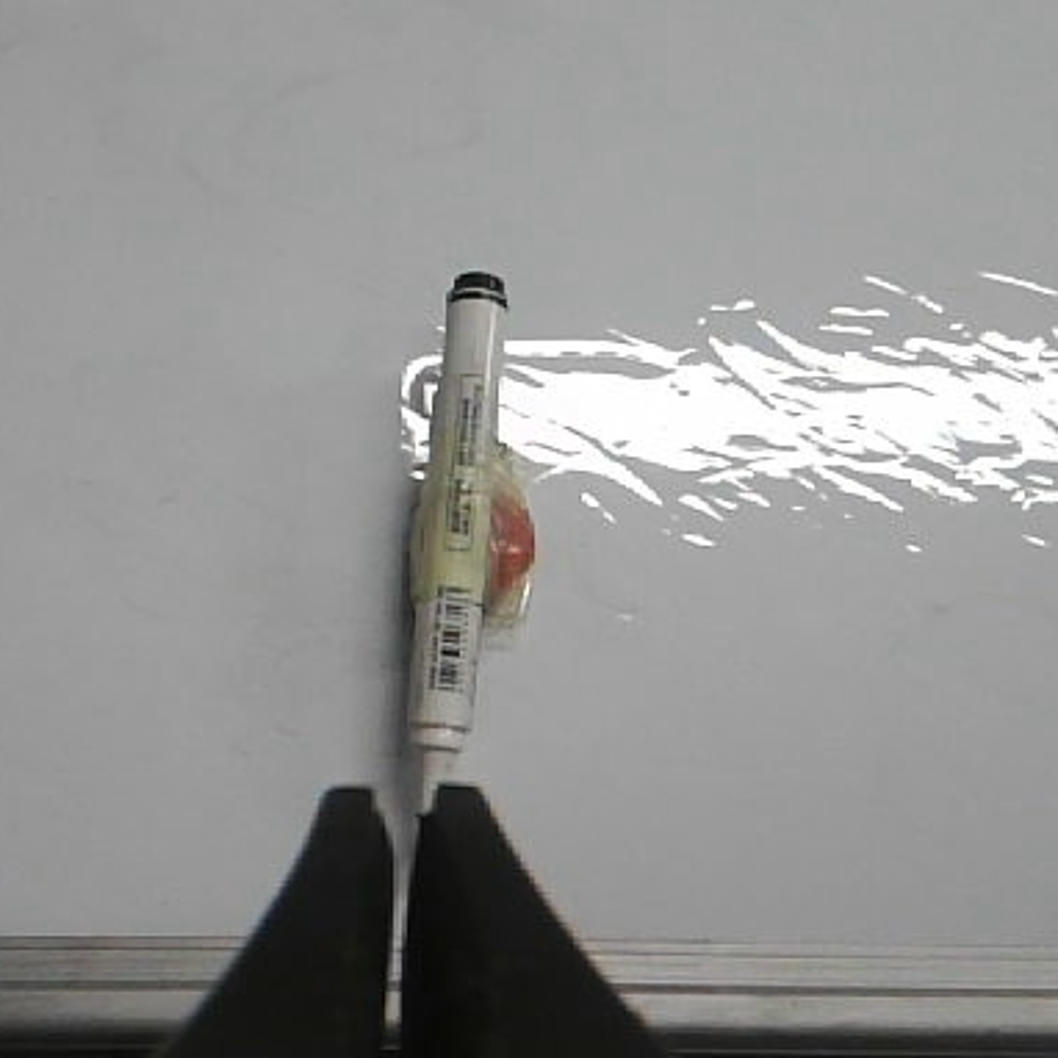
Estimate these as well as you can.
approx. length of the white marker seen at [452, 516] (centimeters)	11.9
